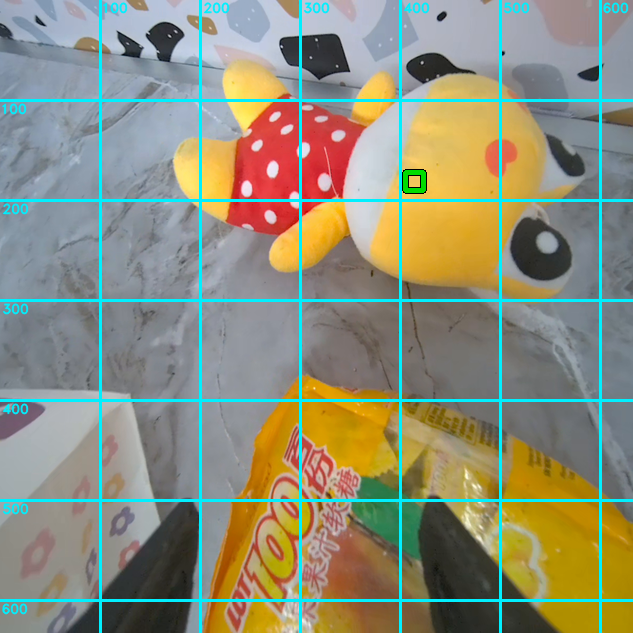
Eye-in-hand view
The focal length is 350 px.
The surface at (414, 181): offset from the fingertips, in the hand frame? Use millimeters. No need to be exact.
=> right by 47, up by 67, forward by 98
